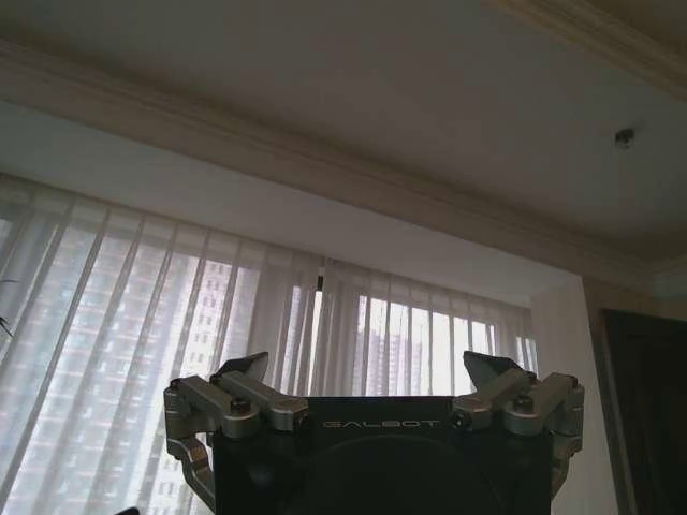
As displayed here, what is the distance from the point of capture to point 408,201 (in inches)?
81.81

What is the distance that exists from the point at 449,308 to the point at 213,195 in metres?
1.860

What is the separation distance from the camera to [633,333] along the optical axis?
7.158ft

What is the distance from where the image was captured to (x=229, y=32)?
1.450 m

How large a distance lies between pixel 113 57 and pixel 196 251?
113.7 centimetres

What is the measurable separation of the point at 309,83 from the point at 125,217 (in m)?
1.408

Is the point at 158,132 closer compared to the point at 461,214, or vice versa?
the point at 158,132

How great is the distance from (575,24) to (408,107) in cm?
61.2

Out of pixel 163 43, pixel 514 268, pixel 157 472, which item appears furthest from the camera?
pixel 514 268

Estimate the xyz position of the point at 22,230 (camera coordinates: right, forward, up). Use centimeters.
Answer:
(-166.4, 217.0, 16.1)

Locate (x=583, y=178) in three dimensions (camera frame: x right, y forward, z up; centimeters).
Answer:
(113.0, 199.8, 39.3)

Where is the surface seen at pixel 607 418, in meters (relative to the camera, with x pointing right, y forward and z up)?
(1.300, 2.084, -0.783)

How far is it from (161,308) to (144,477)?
0.830 metres

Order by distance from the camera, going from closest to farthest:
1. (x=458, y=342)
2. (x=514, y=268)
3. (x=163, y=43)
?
(x=163, y=43), (x=514, y=268), (x=458, y=342)

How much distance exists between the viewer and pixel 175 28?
1452mm

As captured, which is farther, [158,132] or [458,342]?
[458,342]

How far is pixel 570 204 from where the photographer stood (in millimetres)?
2198

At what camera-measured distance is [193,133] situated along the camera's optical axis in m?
1.755

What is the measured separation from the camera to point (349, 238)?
2.303 m

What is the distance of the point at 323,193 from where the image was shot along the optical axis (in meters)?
1.915

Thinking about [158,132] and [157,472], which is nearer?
[158,132]

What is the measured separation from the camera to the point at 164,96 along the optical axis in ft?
5.647

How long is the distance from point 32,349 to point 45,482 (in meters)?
0.599
